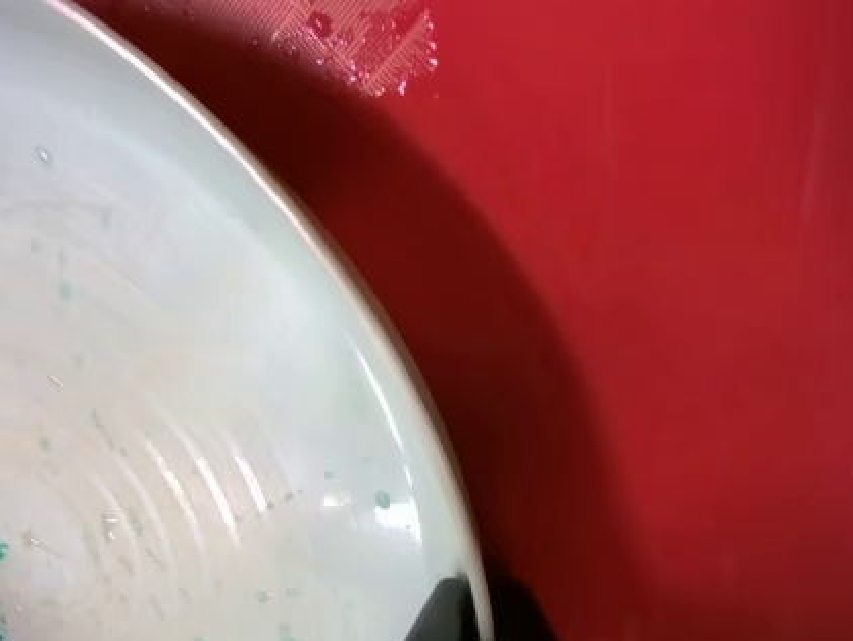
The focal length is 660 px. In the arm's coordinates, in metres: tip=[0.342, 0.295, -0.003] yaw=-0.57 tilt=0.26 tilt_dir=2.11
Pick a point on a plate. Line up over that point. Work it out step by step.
Plate: at (154, 531)
Spot straight below the gripper: (486, 592)
Offset right in the image ≈ -0.056 m
Offset up in the image ≈ 0.002 m
Image right, in the arm's axes = (cos(yaw), sin(yaw)) = (cos(-0.57), sin(-0.57)) = (0.842, -0.540)
Image up, in the arm's axes = (-sin(yaw), cos(yaw)) = (0.540, 0.842)
Move = offset right · image right + offset up · image up = -0.056 · (0.842, -0.540) + 0.002 · (0.540, 0.842) = (-0.046, 0.032) m
Target = tip + move = (0.342, 0.295) + (-0.046, 0.032) = (0.296, 0.327) m
Distance to move = √((-0.046)² + 0.032²) = 0.056 m
Lined up before the move (within 0.02 m)? 0.056 ≥ 0.02, so no
